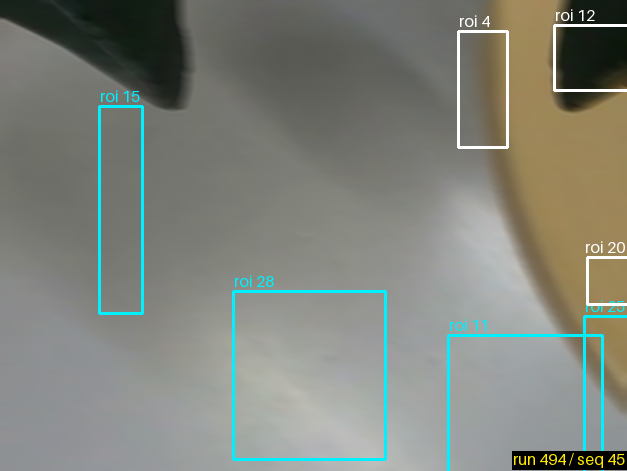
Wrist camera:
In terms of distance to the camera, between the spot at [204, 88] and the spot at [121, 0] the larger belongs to the spot at [204, 88].
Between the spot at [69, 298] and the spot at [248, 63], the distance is 16 centimeters.
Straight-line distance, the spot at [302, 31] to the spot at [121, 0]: 33 centimeters.
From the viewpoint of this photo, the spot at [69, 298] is 41 centimeters away.
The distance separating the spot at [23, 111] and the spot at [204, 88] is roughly 10 centimeters.
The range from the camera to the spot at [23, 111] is 40 centimeters.
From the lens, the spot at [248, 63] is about 42 centimeters away.
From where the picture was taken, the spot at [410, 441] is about 45 centimeters away.
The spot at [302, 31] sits 42 centimeters from the camera.
